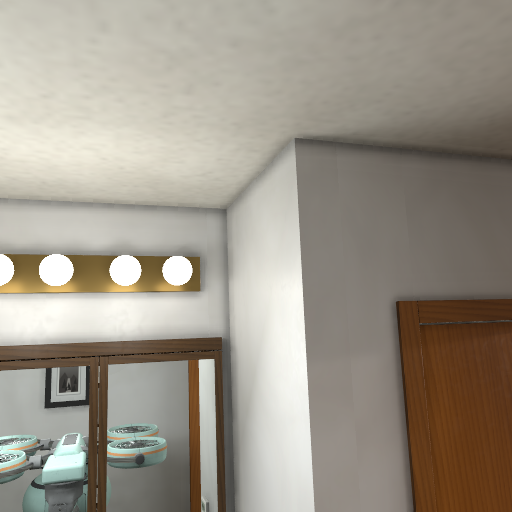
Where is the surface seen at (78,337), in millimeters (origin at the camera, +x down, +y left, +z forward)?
(240, 523, 1364)

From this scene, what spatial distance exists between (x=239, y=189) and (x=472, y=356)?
75.5cm

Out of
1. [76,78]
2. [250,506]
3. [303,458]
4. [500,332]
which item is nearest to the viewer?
[76,78]

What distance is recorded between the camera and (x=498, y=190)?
116.8 centimetres

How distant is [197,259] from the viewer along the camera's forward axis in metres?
1.488

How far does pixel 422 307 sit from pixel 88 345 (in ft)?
3.015

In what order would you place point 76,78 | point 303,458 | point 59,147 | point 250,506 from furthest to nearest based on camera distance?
1. point 250,506
2. point 59,147
3. point 303,458
4. point 76,78

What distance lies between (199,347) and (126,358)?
0.219 metres

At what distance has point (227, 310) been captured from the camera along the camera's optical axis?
1516mm

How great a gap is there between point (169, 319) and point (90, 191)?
45.2 cm

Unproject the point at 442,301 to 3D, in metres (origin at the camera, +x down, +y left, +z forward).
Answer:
(0.103, -0.421, 1.046)

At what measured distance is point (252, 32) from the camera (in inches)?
25.60

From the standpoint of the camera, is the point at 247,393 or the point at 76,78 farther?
the point at 247,393

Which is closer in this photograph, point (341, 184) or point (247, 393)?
point (341, 184)

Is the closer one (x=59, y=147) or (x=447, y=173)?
(x=59, y=147)

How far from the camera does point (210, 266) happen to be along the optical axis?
4.994 feet

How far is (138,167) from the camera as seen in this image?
3.790 ft

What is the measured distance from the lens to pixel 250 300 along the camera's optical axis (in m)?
1.300

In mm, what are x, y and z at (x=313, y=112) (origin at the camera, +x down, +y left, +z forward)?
(-278, -111, 897)

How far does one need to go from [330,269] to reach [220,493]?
0.831 m

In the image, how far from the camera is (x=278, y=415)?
3.542 feet

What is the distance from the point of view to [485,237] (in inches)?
44.49

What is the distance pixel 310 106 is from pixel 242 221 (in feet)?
1.847
